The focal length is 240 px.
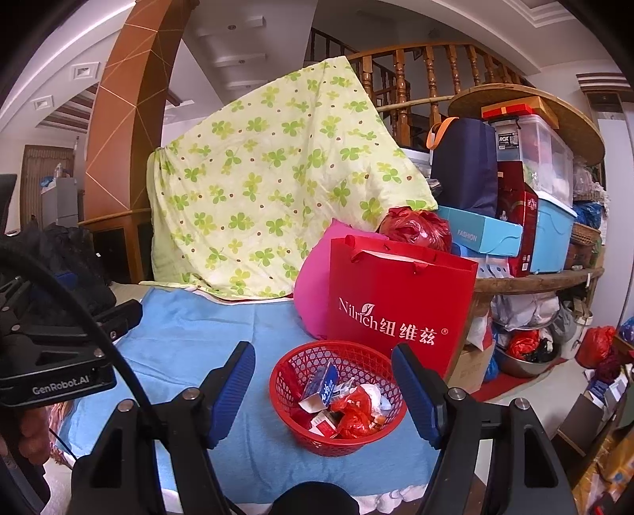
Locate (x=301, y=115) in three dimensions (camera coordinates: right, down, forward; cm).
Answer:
(-10.9, -89.2, 111.1)

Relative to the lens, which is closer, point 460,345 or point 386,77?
point 460,345

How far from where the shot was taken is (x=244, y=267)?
45.45 inches

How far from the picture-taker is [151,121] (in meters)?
0.941

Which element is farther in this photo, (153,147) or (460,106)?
(153,147)

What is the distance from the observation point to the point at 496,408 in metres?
0.071

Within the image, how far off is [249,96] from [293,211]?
0.752 meters

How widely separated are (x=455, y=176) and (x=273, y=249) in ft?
2.940

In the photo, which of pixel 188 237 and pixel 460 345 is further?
pixel 188 237

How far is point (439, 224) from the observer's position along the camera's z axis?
61.5 centimetres

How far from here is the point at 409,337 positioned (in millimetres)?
477

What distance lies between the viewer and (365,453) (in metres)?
0.377

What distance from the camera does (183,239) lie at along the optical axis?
1.067 m

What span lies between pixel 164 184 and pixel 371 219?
43.06 inches

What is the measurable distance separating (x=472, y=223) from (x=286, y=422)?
69.6cm

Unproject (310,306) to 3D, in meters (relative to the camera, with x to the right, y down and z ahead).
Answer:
(-0.036, 0.086, 0.768)

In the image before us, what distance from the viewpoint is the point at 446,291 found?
411mm

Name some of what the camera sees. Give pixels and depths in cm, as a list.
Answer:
- clover-print quilt [269,174]: 116.8 cm
- red paper bag [400,305]: 46.7 cm
- red plastic basket [313,439]: 28.4 cm
- pink pillow [313,293]: 75.9 cm
- light blue towel [186,340]: 69.9 cm
